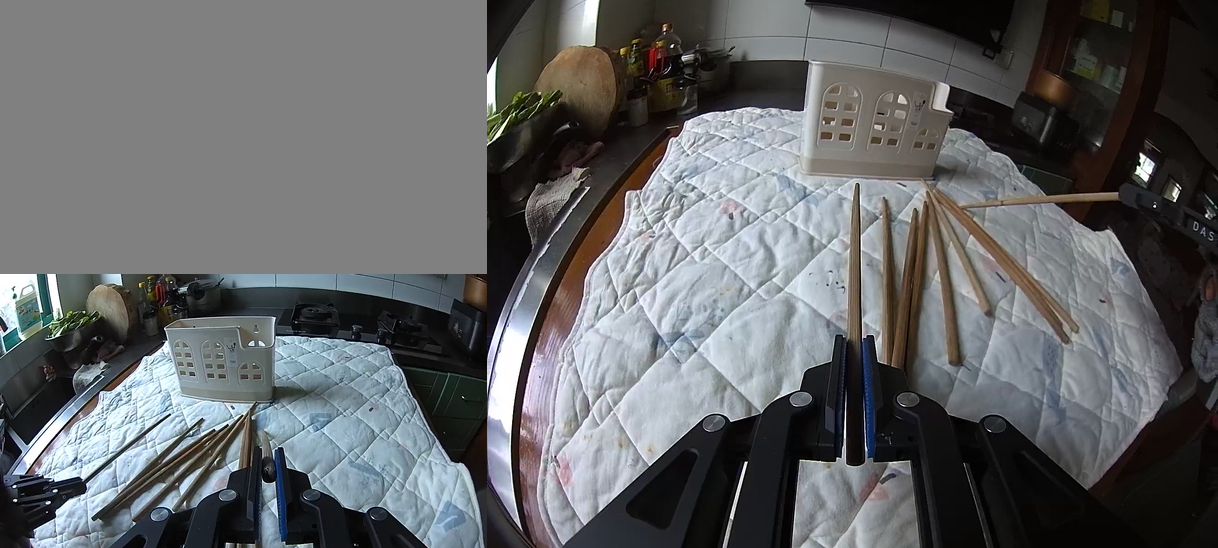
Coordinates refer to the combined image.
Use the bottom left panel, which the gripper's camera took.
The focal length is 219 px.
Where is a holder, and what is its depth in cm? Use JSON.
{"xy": [223, 363], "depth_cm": 36.0}
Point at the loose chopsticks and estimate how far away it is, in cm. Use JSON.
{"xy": [178, 476], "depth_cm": 26.1}
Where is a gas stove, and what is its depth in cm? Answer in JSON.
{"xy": [315, 317], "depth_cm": 86.0}
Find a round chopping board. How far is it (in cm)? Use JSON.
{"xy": [110, 310], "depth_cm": 68.9}
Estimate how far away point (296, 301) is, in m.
1.088
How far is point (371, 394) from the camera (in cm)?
40.8
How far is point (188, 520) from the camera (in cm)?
6.7
